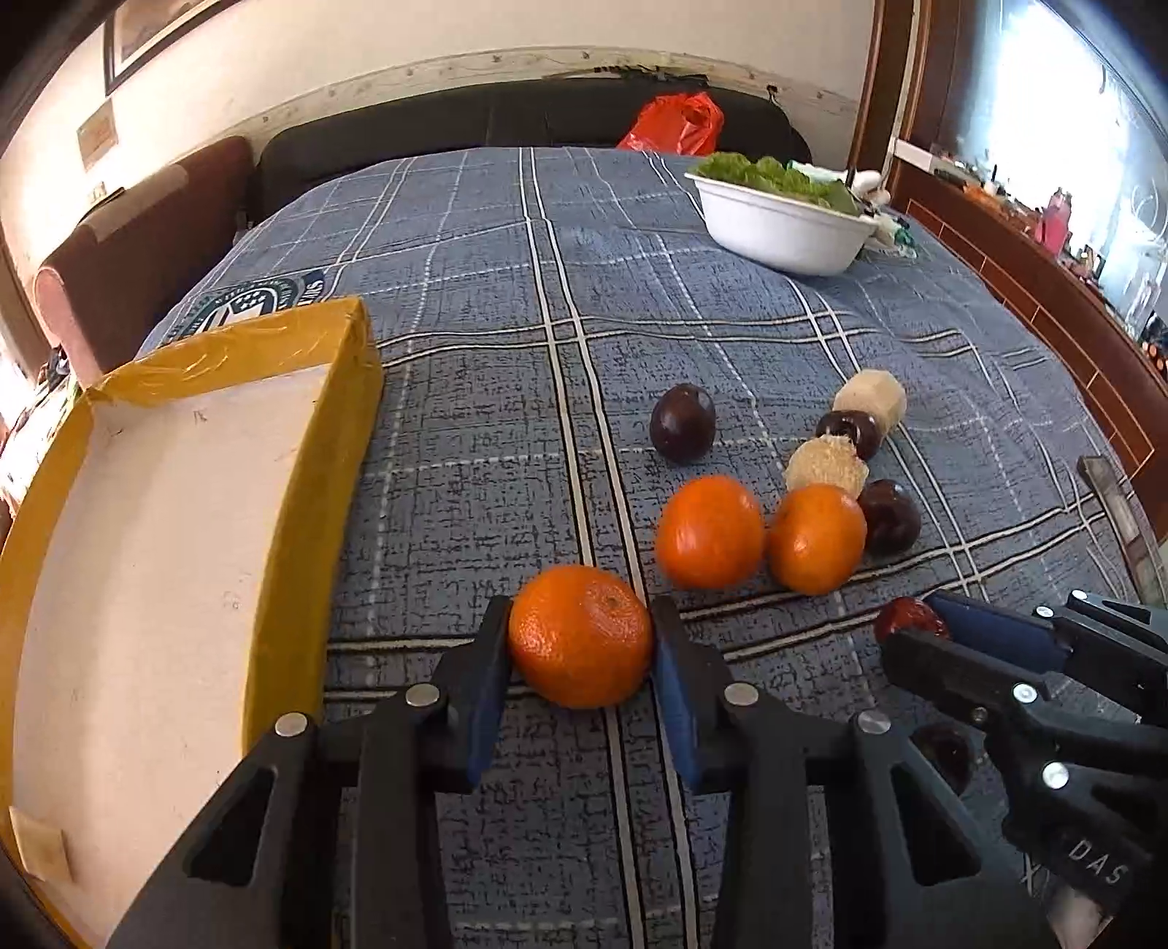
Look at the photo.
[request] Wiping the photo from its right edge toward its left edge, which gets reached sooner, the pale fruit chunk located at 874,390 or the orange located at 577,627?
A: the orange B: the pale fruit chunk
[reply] B
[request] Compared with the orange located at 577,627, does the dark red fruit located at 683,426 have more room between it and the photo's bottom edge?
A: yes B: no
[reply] A
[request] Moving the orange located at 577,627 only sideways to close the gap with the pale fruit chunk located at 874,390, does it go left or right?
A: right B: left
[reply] A
